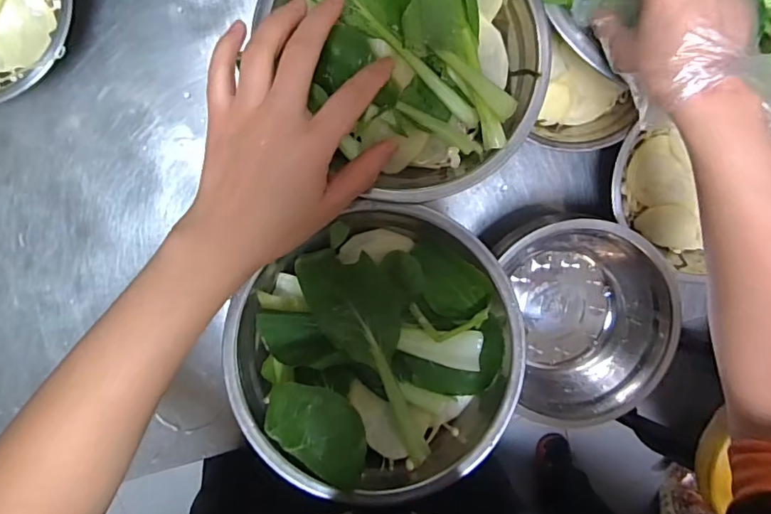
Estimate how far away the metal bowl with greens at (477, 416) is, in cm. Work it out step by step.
Edges: (374, 201), (374, 505)
Physical size ≈ 20.3 cm
Size in pixels = 505 - 201 = 304 px
Focal length ≈ 520 px
Depth = focal length · physical size / size in pixels = 520 · 20.3 / 304 = 34.7 cm
